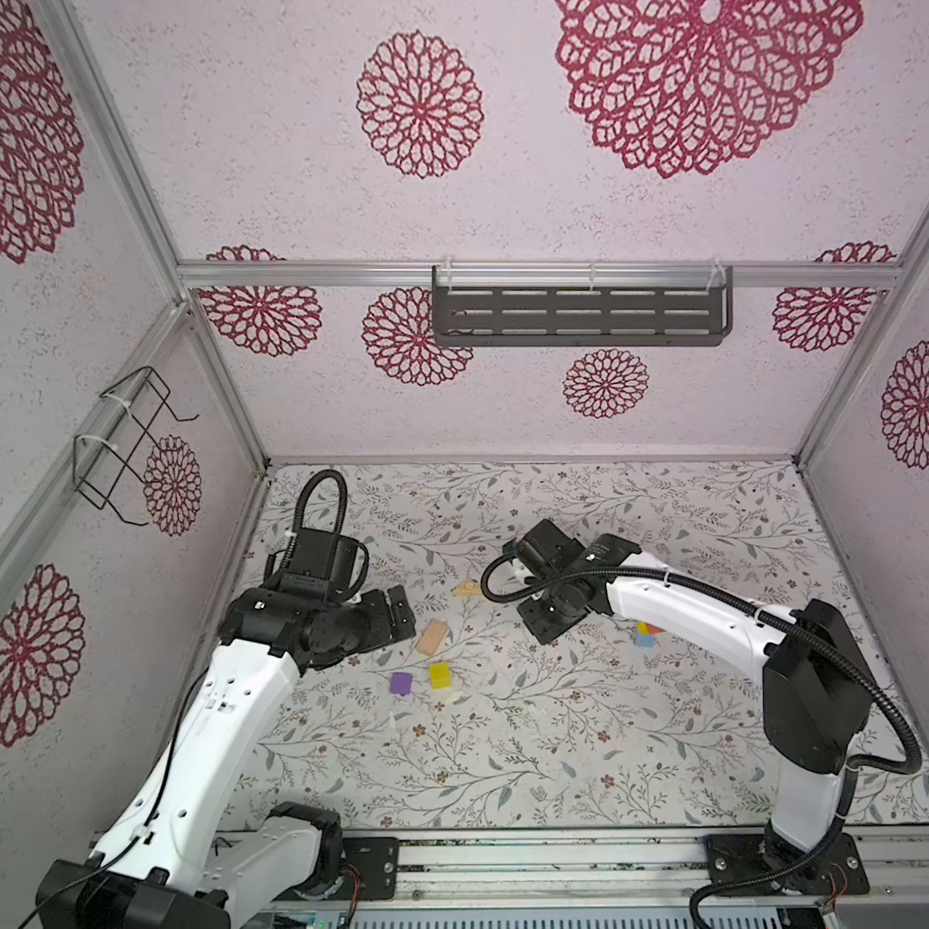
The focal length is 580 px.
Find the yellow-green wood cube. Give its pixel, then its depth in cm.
(441, 677), 92.4 cm
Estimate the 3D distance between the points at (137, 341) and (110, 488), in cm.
26.9
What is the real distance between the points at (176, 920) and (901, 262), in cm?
123.3
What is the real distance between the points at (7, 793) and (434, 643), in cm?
55.1
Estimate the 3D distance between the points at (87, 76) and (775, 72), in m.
0.885
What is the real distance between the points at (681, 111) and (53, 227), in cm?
82.7
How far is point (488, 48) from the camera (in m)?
0.734
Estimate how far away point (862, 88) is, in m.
0.773
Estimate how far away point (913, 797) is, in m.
0.818
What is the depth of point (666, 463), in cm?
123.7
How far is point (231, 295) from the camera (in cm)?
98.7
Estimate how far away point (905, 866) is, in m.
0.773
